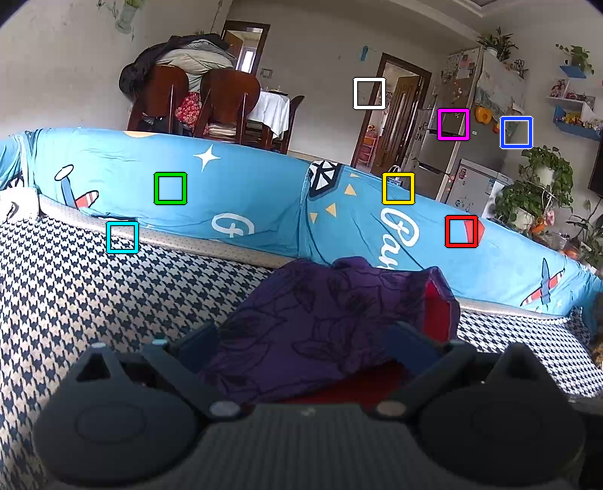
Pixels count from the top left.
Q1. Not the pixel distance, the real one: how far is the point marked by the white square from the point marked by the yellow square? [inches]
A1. about 157.0 inches

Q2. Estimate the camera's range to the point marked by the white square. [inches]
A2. about 142.1 inches

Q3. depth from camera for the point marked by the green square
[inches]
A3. about 17.7 inches

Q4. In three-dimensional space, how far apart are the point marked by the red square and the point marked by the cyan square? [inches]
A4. about 25.2 inches

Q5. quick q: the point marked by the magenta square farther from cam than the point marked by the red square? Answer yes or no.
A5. yes

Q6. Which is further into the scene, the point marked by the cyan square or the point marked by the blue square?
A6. the point marked by the blue square

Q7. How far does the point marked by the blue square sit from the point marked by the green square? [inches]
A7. about 108.2 inches

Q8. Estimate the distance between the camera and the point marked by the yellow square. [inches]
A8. about 19.5 inches

